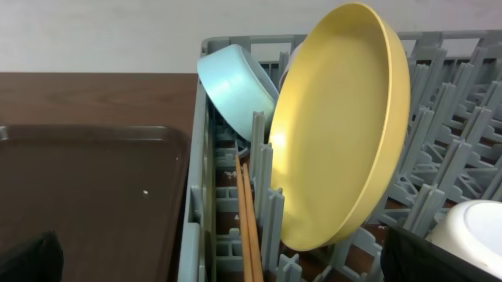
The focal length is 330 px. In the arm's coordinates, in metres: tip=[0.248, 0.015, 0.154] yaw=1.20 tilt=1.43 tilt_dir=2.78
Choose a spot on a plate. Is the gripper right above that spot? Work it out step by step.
Plate: pixel (337, 119)
Where the gripper would land: below the picture
Gap right in the picture ≈ 0.093 m
Gap up in the picture ≈ 0.165 m
Picture right, in the arm's axes = (cos(yaw), sin(yaw)) = (cos(1.20), sin(1.20)) = (0.362, 0.932)
Picture up, in the arm's axes = (-sin(yaw), cos(yaw)) = (-0.932, 0.362)
Move = gap right × picture right + gap up × picture up = 0.093 × (0.362, 0.932) + 0.165 × (-0.932, 0.362) = (-0.120, 0.146) m
Target = tip + move = (0.248, 0.015) + (-0.120, 0.146) = (0.128, 0.161) m
Distance to move = √((-0.120)² + 0.146²) = 0.189 m
Lined up (within 0.02 m)? 0.189 ≥ 0.02, so no
